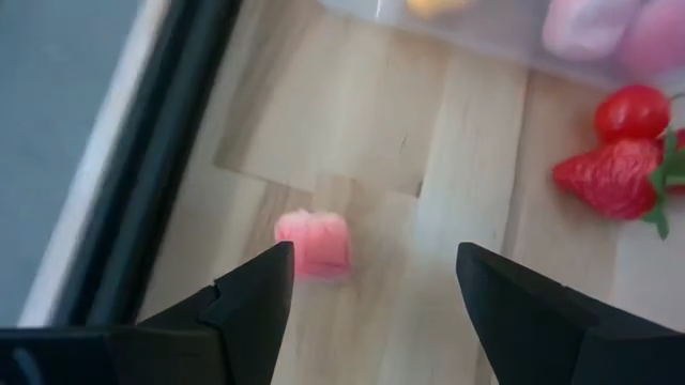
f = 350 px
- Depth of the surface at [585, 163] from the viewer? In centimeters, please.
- approx. 13.4 cm
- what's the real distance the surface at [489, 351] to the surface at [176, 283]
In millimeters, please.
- approx. 113 mm
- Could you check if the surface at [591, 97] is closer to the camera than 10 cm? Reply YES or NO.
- NO
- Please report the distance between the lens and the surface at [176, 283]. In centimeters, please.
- approx. 13.4 cm
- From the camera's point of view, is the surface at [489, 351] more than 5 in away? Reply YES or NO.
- NO
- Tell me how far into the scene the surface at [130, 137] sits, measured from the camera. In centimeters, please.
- approx. 12.4 cm
